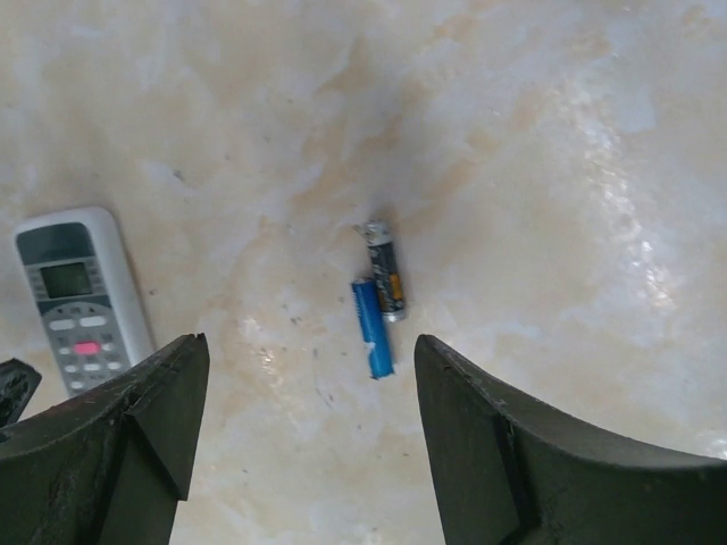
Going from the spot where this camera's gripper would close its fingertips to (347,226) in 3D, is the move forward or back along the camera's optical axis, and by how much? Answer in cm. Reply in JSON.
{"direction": "forward", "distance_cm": 5.8}

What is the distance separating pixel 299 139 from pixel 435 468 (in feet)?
0.445

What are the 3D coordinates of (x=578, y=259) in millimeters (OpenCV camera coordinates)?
(81, -5, 193)

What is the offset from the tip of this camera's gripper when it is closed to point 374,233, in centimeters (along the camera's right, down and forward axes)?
(2.1, -3.7, 4.8)

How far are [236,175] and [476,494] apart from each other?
6.35 inches

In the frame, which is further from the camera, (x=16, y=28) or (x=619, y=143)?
(x=16, y=28)

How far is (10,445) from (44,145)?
20.7 centimetres

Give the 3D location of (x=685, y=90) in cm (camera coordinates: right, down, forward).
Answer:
(10.7, -6.1, 17.2)

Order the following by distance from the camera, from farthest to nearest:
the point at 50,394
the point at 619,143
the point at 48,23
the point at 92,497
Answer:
the point at 50,394 > the point at 48,23 > the point at 619,143 > the point at 92,497

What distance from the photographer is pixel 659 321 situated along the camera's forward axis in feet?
0.637

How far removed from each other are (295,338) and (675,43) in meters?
0.179

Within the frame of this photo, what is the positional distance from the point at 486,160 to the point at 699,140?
0.226ft

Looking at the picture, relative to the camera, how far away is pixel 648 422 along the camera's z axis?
20.5 cm

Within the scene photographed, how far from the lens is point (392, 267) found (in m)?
0.200

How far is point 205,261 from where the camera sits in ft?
0.728

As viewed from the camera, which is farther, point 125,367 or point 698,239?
point 125,367

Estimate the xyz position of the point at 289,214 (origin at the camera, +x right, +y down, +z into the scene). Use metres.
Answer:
(-0.032, -0.025, 0.209)

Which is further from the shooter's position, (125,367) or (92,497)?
(125,367)

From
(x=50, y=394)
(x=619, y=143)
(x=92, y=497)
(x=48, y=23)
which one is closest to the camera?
(x=92, y=497)

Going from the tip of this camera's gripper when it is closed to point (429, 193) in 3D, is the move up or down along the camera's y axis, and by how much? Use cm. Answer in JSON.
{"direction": "up", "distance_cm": 5.2}

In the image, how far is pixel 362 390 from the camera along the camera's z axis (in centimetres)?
22.5

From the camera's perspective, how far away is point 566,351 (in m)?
0.204

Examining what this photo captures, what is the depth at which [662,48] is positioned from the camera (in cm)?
17.0

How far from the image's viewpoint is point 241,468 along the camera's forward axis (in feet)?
0.824

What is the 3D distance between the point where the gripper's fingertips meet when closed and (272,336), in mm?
83

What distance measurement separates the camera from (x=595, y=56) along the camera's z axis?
17.4 cm

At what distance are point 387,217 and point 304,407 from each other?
0.328 feet
